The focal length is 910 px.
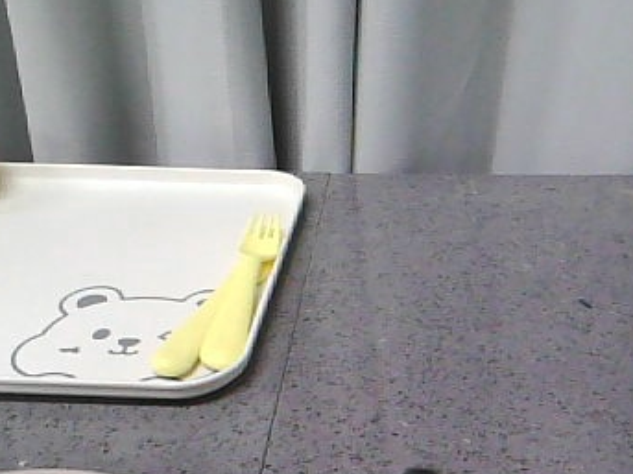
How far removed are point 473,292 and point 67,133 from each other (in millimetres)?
357

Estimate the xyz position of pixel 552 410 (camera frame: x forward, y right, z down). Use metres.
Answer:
(0.440, 0.117, 0.086)

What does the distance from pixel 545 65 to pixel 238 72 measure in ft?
0.748

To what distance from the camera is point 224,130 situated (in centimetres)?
71.1

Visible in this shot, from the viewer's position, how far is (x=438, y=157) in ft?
2.373

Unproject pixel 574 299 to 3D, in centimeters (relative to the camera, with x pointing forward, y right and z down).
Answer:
(53.3, 15.4, 3.7)

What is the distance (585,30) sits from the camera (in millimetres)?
660

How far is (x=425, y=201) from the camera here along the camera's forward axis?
0.658 m

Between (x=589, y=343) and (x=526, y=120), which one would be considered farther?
(x=526, y=120)

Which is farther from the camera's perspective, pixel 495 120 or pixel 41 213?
pixel 495 120

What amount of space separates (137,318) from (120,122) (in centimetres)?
26.7

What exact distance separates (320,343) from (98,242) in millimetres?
189

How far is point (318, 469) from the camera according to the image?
1.347 ft

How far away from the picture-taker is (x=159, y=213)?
0.648 meters

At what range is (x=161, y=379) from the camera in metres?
0.474

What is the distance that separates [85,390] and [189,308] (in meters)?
0.090

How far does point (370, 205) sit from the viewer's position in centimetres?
65.5

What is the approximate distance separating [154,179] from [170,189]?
0.016 m

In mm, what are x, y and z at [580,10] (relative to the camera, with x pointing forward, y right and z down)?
(655, 190, -163)

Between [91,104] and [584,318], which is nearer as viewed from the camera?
[584,318]

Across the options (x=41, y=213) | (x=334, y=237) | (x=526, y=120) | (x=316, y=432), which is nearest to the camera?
(x=316, y=432)

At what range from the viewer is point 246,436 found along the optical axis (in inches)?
17.10

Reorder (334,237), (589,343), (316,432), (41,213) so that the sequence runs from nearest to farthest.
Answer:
(316,432) → (589,343) → (334,237) → (41,213)
